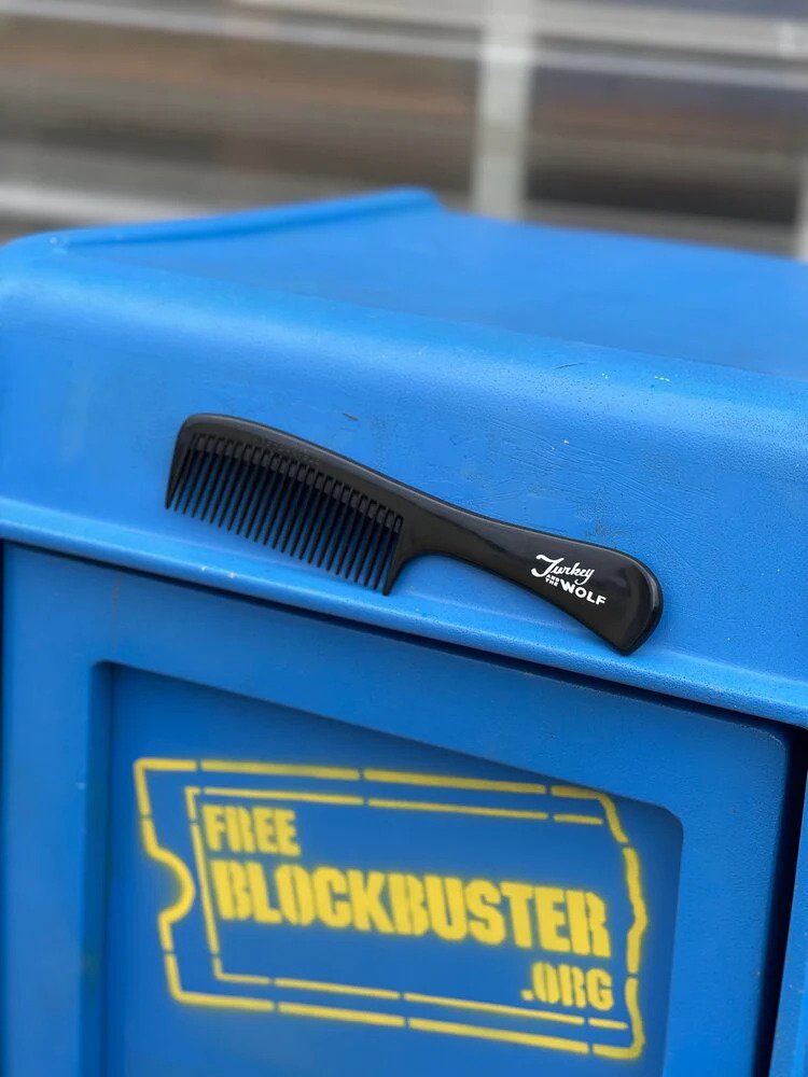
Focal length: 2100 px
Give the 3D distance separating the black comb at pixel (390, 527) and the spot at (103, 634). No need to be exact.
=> 6 inches
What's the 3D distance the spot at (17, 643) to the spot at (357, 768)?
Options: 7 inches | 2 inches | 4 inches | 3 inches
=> 7 inches
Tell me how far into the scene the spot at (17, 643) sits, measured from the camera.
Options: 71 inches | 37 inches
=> 37 inches
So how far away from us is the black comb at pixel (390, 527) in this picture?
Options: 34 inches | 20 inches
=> 34 inches
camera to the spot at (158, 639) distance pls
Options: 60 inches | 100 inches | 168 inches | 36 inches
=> 36 inches
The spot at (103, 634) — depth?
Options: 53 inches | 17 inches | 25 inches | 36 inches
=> 36 inches
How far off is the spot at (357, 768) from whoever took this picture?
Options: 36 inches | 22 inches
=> 36 inches
